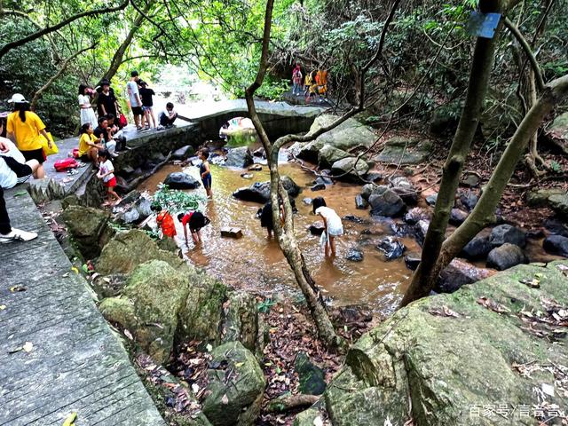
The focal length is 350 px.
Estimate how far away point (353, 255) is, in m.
7.311
